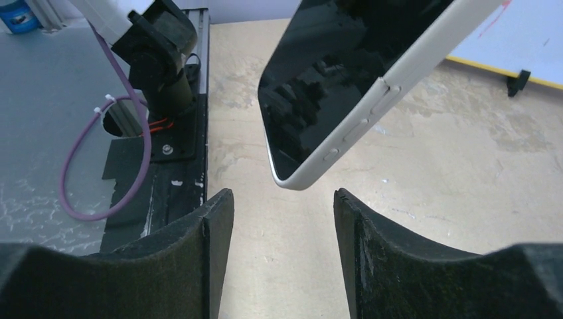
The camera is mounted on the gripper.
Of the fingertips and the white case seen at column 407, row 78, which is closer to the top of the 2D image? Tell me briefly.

The white case seen at column 407, row 78 is closer to the top edge than the fingertips.

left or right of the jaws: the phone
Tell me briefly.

Right, that's it.

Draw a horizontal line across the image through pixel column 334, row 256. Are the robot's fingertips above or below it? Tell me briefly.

The robot's fingertips appear above pixel column 334, row 256 in the image.

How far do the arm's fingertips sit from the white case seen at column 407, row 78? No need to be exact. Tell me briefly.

Around 9cm to the white case seen at column 407, row 78.

